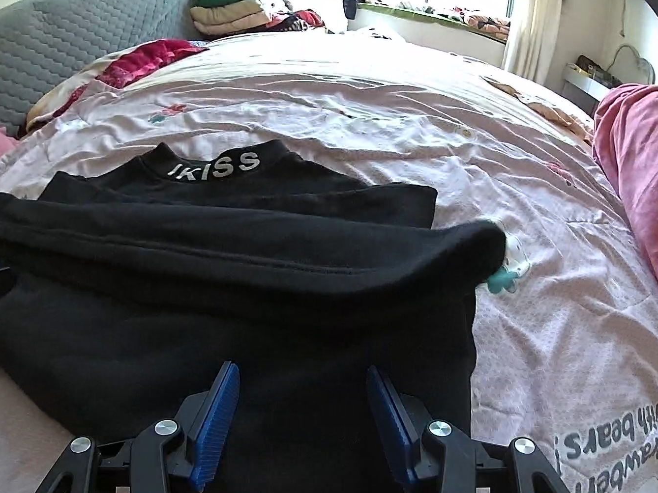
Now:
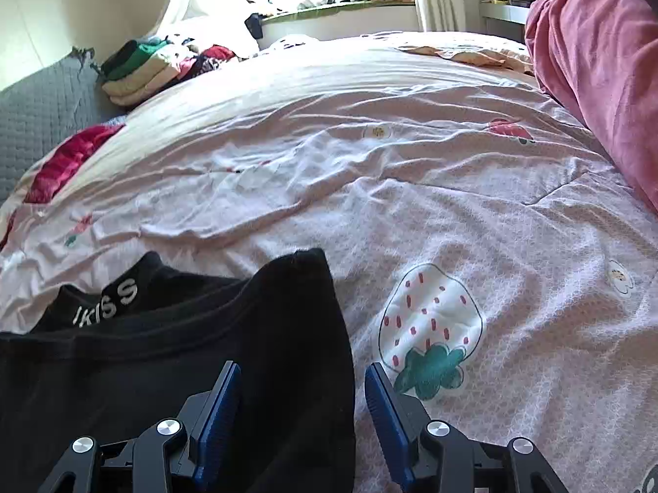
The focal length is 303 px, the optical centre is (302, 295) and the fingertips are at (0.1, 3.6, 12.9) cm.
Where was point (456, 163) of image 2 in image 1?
[519, 175]
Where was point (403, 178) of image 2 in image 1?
[484, 168]
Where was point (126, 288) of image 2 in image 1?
[247, 158]
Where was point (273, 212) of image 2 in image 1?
[388, 151]
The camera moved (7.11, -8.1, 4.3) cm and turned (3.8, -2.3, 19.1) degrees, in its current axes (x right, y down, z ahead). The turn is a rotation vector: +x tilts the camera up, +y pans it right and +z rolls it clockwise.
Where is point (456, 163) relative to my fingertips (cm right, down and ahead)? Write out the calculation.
Same point in image 1: (519, 175)
Lens distortion: too large to triangulate
Depth ≈ 22.1 cm
Right of the camera ≈ 13.3 cm
Down from the camera ≈ -11.5 cm
From the fingertips = (right, down, depth) − fingertips = (13.3, -11.5, 22.1) − (0.1, 3.6, 12.9) = (13.2, -15.1, 9.2) cm
Between the fingers? no
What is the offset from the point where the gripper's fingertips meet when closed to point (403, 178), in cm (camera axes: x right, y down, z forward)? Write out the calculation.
Same point in image 1: (484, 168)
Lens distortion: too large to triangulate
Depth ≈ 22.1 cm
Right of the camera ≈ 8.1 cm
Down from the camera ≈ -9.4 cm
From the fingertips = (right, down, depth) − fingertips = (8.1, -9.4, 22.1) − (0.1, 3.6, 12.9) = (8.0, -13.0, 9.2) cm
Between the fingers? no
